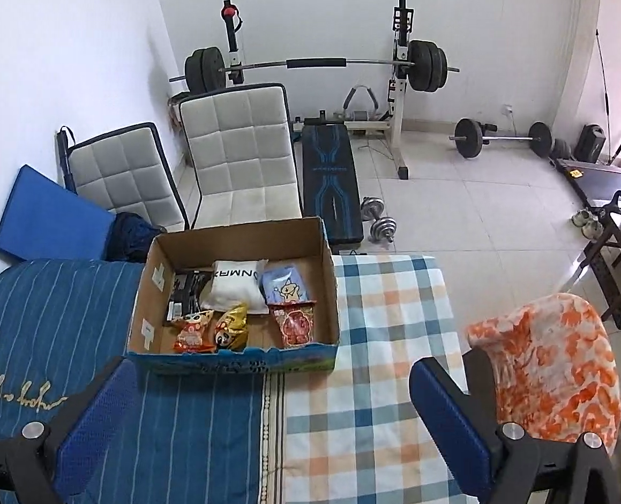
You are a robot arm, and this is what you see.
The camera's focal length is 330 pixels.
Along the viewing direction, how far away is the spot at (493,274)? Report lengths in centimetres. about 149.8 centimetres
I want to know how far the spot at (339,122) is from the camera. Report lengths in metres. about 2.035 metres
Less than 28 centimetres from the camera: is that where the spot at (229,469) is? no
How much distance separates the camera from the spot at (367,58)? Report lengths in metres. about 1.886 metres
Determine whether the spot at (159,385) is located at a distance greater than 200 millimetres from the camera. yes
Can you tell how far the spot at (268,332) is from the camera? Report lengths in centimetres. about 57.0 centimetres
